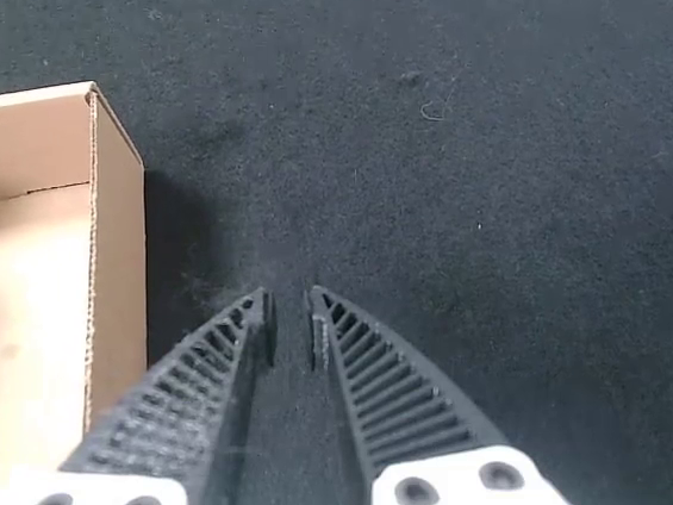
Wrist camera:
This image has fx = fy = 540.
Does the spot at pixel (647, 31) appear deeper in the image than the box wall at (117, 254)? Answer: Yes
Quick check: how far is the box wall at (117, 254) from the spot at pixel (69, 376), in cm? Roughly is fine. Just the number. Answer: 5
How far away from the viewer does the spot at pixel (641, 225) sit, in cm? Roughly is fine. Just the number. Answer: 21
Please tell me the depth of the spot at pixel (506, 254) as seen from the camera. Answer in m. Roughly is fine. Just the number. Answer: 0.21
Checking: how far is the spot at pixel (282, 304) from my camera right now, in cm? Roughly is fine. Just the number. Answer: 20
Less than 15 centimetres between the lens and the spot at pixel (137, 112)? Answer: No
